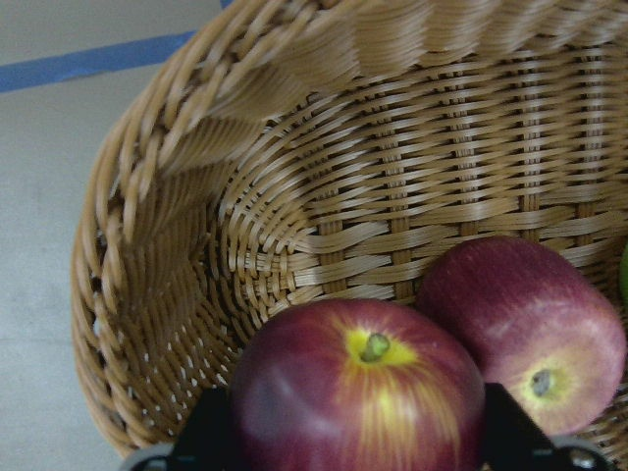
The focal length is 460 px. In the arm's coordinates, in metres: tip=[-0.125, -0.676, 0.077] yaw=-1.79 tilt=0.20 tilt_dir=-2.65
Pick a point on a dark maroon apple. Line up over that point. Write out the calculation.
Dark maroon apple: at (358, 402)
Spot straight below the gripper: (321, 316)
Offset right in the image ~ -0.006 m (measured parallel to the ground, though from here the point appears right of the landing spot)
Offset up in the image ~ 0.026 m (measured parallel to the ground, though from here the point appears below the landing spot)
Image right, in the arm's axes = (cos(yaw), sin(yaw)) = (cos(-1.79), sin(-1.79)) = (-0.217, -0.976)
Image up, in the arm's axes = (-sin(yaw), cos(yaw)) = (0.976, -0.217)
Move = offset right * image right + offset up * image up = -0.006 * (-0.217, -0.976) + 0.026 * (0.976, -0.217) = (0.027, 0.000) m
Goal = tip + move = (-0.125, -0.676) + (0.027, 0.000) = (-0.098, -0.676) m
Distance to move = sqrt(0.027**2 + 0.000**2) = 0.027 m
Lined up before the move (within 0.02 m)? 0.027 >= 0.02, so no
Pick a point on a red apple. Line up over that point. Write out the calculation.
Red apple: at (530, 329)
Spot straight below the gripper: (321, 316)
Offset right in the image ~ 0.067 m
Offset up in the image ~ 0.020 m (measured parallel to the ground, though from here the point appears below the landing spot)
Image right, in the arm's axes = (cos(yaw), sin(yaw)) = (cos(-1.79), sin(-1.79)) = (-0.217, -0.976)
Image up, in the arm's axes = (-sin(yaw), cos(yaw)) = (0.976, -0.217)
Move = offset right * image right + offset up * image up = 0.067 * (-0.217, -0.976) + 0.020 * (0.976, -0.217) = (0.005, -0.070) m
Goal = tip + move = (-0.125, -0.676) + (0.005, -0.070) = (-0.120, -0.746) m
Distance to move = sqrt(0.005**2 + (-0.070)**2) = 0.070 m
Lined up before the move (within 0.02 m)? 0.070 >= 0.02, so no
